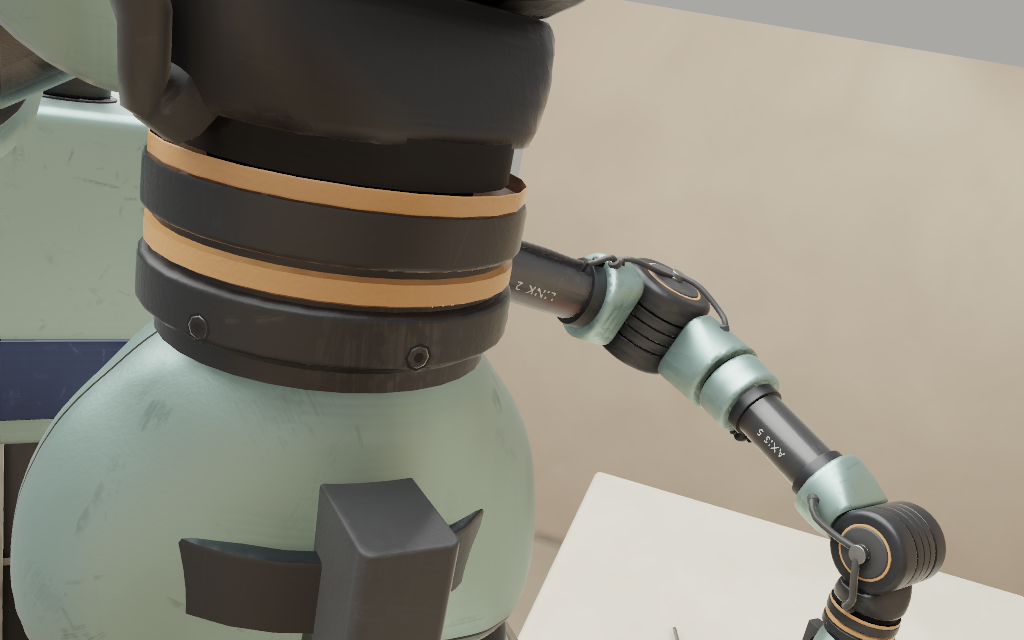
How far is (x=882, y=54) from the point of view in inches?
88.76

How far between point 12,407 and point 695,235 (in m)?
2.115

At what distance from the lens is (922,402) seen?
7.975 feet

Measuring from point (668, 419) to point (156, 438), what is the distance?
2602mm

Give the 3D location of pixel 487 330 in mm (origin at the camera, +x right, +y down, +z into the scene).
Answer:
(-4, 2, 132)

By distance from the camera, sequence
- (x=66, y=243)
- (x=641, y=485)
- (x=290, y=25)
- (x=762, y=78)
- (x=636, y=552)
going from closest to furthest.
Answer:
1. (x=290, y=25)
2. (x=66, y=243)
3. (x=636, y=552)
4. (x=641, y=485)
5. (x=762, y=78)

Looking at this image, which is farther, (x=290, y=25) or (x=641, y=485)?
(x=641, y=485)

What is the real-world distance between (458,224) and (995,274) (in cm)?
254.4

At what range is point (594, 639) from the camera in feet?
4.002

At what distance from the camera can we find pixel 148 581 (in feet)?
0.405

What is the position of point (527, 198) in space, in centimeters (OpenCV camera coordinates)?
(4.7, -36.9, 261.4)

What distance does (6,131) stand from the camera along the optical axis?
24.4cm

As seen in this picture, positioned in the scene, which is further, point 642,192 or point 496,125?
point 642,192

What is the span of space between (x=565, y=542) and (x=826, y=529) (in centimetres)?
78.4

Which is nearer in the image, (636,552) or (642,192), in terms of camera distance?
(636,552)

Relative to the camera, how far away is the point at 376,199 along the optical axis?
4.39 inches

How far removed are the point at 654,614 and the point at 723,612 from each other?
12.0cm

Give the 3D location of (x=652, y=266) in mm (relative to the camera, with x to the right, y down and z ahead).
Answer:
(141, -54, 860)

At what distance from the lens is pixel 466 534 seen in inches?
5.52

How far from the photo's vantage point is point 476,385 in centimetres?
14.4

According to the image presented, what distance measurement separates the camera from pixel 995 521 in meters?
2.451

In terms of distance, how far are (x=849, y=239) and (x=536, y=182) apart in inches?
35.74

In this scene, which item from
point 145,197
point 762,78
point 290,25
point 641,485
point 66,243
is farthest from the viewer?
point 762,78
